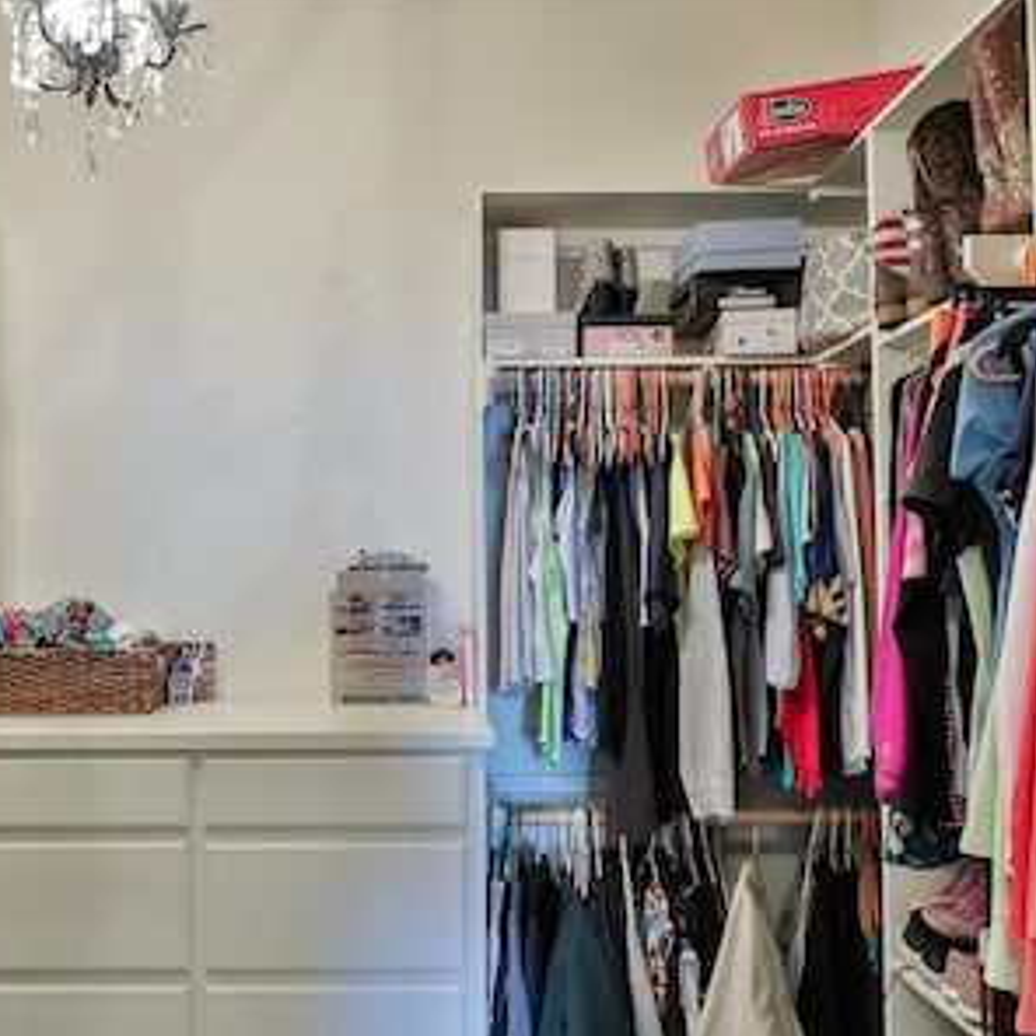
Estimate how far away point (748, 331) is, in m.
2.357
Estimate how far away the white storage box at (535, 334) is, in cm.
241.0
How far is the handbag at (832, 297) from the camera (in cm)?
223.2
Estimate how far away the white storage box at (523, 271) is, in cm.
248.2
